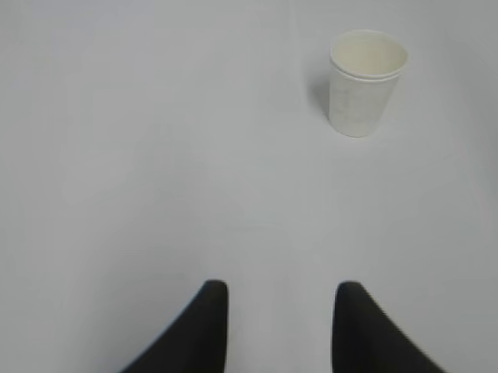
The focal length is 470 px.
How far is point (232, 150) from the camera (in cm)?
45.9
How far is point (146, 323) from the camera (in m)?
0.348
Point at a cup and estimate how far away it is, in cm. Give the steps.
Position in the image: (368, 58)
Edge pixels: (335, 128), (379, 31)
Size in pixels = sqrt((379 - 335)^2 + (128 - 31)^2) = 107 px
Actual size: about 10.2 cm
Distance = focal length * actual size / size in pixels = 470 * 10.2 / 107 = 44.8 cm
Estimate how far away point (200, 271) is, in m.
0.376
